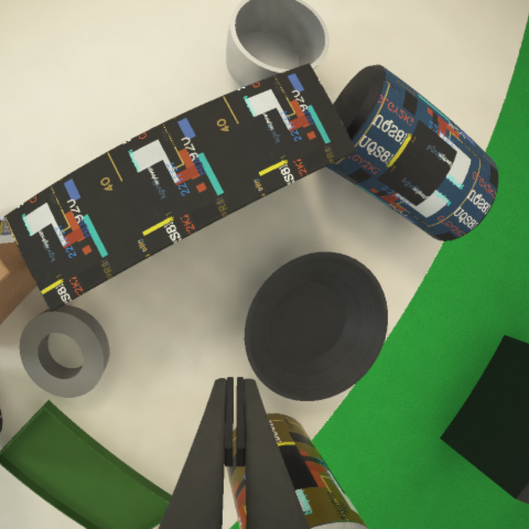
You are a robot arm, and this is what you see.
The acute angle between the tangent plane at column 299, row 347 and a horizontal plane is 0°.
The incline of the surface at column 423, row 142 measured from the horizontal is 13°.
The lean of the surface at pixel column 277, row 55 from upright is 90°.
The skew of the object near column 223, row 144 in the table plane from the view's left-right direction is 27°.
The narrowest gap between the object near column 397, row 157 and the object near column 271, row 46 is 0.025 m.
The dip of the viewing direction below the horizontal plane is 75°.
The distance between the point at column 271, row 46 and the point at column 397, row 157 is 0.123 m.
